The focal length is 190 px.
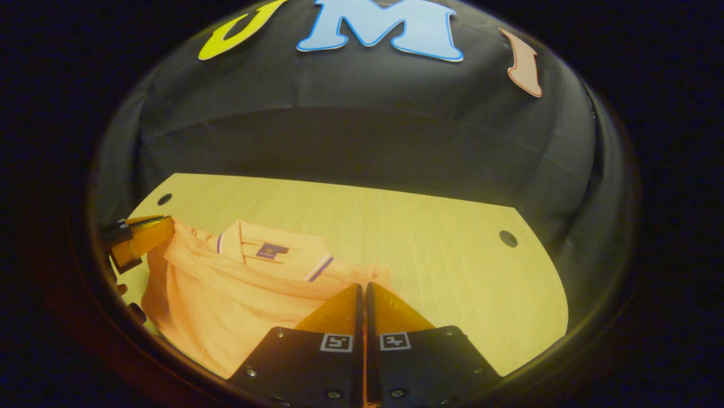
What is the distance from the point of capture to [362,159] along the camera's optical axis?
366 mm

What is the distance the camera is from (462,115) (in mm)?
292

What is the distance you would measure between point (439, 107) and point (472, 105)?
0.082m

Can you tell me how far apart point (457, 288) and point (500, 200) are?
1.166 ft

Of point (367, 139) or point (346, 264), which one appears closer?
point (346, 264)

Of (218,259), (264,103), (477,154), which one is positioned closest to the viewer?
(218,259)

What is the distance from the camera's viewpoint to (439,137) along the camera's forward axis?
0.327 m

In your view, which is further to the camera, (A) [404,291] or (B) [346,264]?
(B) [346,264]

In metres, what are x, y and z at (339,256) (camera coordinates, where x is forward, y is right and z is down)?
(0.230, -0.031, 0.072)

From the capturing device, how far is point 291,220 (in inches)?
10.78

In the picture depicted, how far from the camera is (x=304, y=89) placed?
10.85 inches

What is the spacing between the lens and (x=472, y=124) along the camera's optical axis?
0.299m

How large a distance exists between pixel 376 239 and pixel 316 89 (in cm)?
33.8

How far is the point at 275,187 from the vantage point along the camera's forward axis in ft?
1.122

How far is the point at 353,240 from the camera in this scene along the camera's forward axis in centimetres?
25.6

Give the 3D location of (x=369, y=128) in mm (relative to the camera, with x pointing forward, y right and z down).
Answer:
(328, 13, -178)

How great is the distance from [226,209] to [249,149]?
0.577 feet

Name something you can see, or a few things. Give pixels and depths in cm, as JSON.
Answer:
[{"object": "shirt", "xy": [226, 300], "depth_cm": 13.8}]
